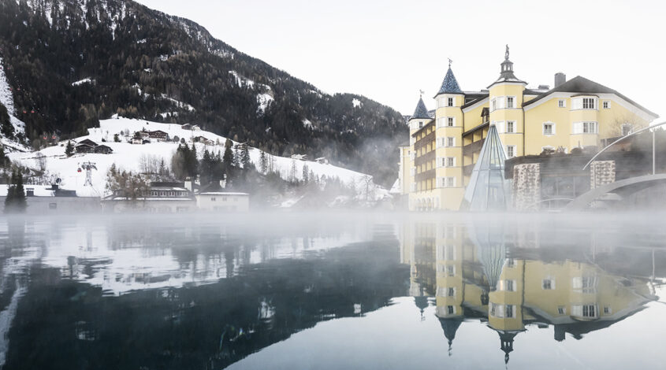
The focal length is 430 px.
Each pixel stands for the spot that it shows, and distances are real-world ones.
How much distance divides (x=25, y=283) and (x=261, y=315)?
336cm

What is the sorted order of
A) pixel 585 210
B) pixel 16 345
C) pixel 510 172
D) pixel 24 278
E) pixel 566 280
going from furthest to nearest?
pixel 510 172
pixel 585 210
pixel 24 278
pixel 566 280
pixel 16 345

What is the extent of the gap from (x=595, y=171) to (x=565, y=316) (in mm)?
27541

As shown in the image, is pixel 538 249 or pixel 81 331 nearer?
pixel 81 331

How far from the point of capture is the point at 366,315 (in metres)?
3.39

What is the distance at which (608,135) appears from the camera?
1478 inches

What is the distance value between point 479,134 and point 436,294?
42.9 m

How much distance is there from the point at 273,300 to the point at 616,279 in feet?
12.3

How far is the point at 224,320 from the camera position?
3285mm

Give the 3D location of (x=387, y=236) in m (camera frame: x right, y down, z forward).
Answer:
(1.59, 1.50, 12.17)

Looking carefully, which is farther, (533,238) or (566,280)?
(533,238)

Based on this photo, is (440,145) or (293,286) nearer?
(293,286)

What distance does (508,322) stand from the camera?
9.82 ft

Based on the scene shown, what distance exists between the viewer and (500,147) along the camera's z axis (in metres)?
36.6

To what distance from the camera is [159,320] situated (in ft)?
11.0

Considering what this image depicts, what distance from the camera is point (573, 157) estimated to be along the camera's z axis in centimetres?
2726

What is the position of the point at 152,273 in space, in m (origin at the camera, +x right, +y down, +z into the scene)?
(-2.35, 1.17, 5.72)

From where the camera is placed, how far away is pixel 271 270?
5923 millimetres

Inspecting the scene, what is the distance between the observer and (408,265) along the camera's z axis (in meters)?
6.10

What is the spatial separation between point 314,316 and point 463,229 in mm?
12219

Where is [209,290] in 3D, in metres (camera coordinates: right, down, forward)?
(-1.27, 1.10, 4.45)

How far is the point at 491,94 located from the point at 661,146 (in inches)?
707

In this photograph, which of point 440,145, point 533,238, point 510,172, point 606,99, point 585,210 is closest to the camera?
point 533,238
